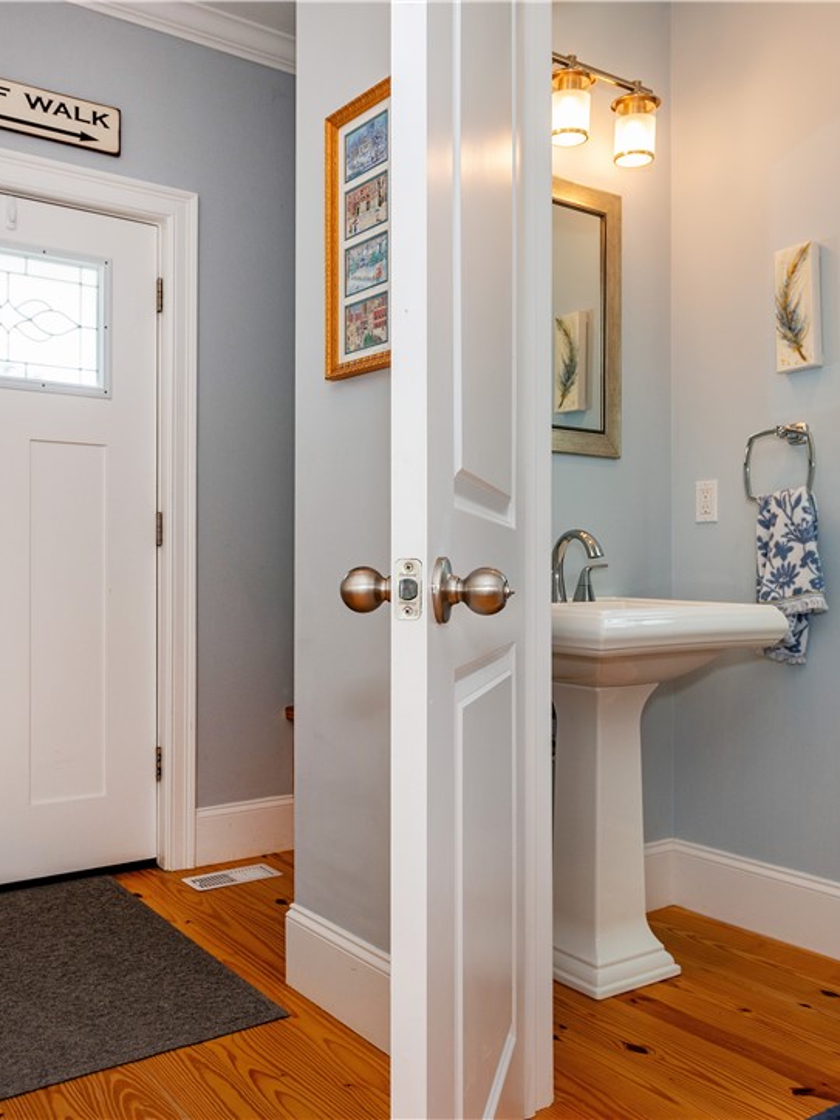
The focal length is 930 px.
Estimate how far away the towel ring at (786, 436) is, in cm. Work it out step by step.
Edge pixels: (757, 432), (757, 501)
True size ≈ 17.6 cm
Size in the image = 501 − 432 = 69 px
Distance = focal length × true size ÷ size in the image = 930 × 17.6 ÷ 69 = 237.2 cm
